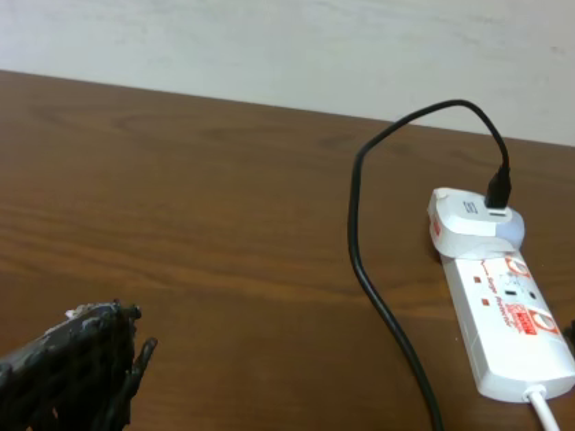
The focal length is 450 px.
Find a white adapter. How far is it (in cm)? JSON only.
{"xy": [523, 364], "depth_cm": 26.4}
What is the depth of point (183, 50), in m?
0.58
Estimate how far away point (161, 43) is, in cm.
57.1
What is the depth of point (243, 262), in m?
0.34
